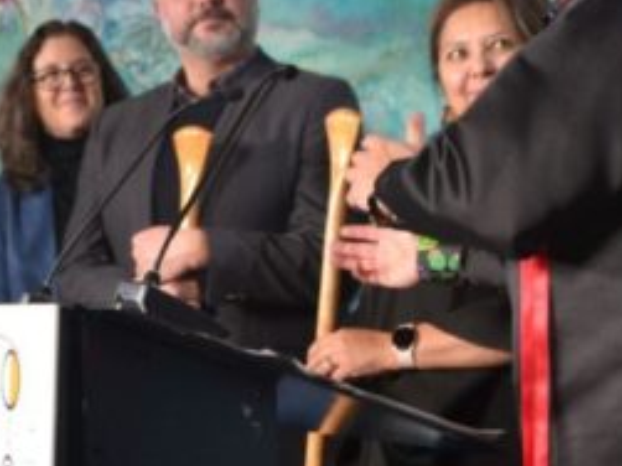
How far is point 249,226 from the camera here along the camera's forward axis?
3.38 meters

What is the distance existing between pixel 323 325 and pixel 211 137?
1.19 feet

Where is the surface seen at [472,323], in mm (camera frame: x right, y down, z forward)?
(214, 120, 2656)

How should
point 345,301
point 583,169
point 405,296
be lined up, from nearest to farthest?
point 583,169 < point 405,296 < point 345,301

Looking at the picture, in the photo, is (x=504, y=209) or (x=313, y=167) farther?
(x=313, y=167)

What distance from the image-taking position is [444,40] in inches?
118

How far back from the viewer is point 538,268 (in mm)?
1907

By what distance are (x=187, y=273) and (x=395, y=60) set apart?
4.52 feet

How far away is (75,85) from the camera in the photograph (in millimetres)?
4149

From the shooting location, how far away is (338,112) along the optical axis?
3.07 metres

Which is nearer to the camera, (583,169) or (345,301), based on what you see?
(583,169)

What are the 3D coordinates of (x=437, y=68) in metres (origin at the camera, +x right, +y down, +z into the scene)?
(0.19, -0.25, 3.01)

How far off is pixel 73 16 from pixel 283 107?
5.06 feet

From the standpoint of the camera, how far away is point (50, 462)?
1.72m

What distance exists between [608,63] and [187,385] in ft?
1.59

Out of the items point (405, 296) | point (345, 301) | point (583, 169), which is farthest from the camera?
point (345, 301)

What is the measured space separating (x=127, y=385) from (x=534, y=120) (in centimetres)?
44

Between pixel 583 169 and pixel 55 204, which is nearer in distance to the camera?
pixel 583 169

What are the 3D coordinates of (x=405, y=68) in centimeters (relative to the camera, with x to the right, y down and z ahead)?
(21, -36, 437)

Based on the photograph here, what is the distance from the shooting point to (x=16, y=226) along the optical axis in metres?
4.10

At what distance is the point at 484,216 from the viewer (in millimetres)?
1831

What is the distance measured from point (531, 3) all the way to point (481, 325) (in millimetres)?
590

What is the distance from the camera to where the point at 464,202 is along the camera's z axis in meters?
1.84
